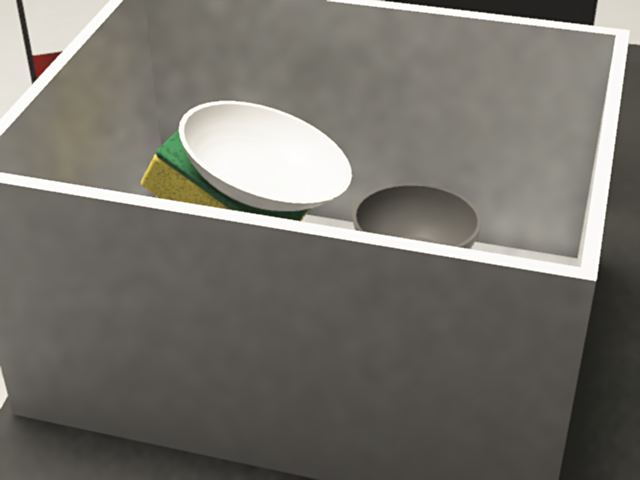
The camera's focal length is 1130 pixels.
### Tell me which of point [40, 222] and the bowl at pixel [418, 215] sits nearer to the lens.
Point [40, 222]

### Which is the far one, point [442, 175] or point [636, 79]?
Point [636, 79]

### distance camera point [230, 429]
Roughly 791 mm

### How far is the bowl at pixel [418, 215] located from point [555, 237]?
Roughly 124 mm

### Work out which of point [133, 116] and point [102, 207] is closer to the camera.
Point [102, 207]

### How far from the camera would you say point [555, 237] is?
Roughly 975 mm

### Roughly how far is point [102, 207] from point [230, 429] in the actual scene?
Roughly 194 mm

